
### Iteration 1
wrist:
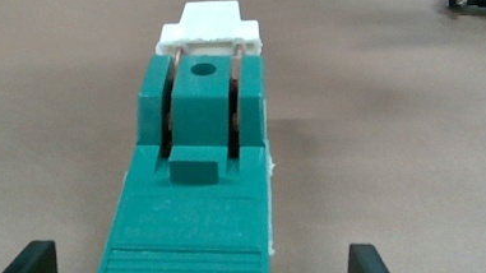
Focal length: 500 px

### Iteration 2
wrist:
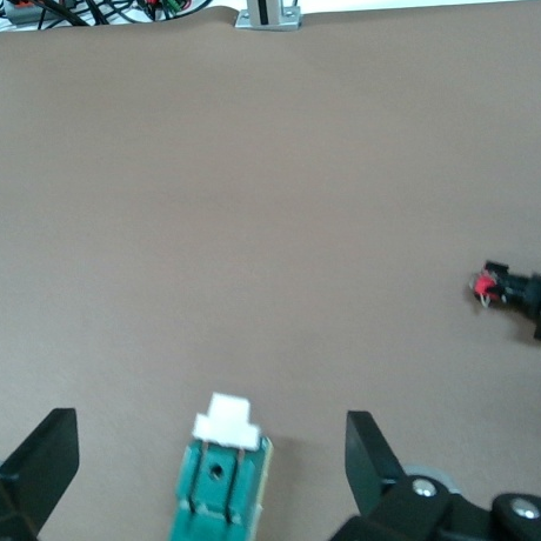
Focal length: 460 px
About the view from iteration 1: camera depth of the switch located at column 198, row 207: 13.6 centimetres
